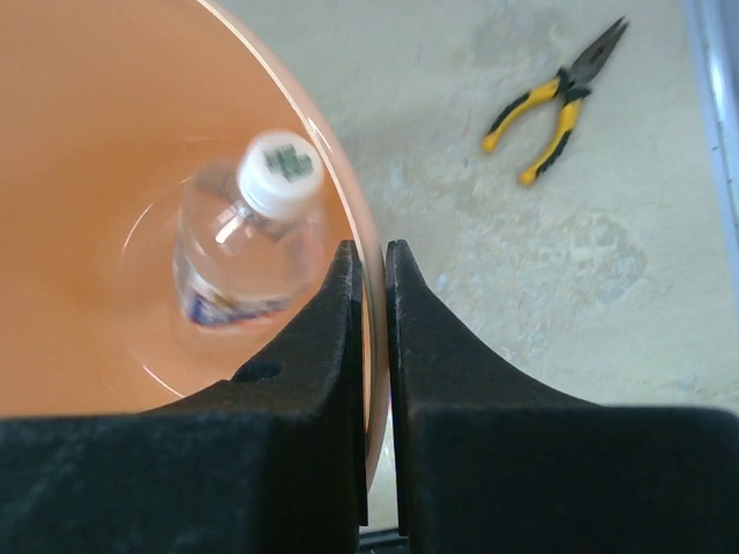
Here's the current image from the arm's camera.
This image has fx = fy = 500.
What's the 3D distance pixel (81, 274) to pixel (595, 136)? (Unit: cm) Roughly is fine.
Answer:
I get 45cm.
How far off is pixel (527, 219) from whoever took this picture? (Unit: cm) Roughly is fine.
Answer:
The depth is 46cm.
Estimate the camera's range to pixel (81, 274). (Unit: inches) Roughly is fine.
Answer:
The depth is 9in.
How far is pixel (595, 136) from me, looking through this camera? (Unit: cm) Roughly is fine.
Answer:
I'd estimate 47cm.
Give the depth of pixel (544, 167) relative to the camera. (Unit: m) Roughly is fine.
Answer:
About 0.46m from the camera.
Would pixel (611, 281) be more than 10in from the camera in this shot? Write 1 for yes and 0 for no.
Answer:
1
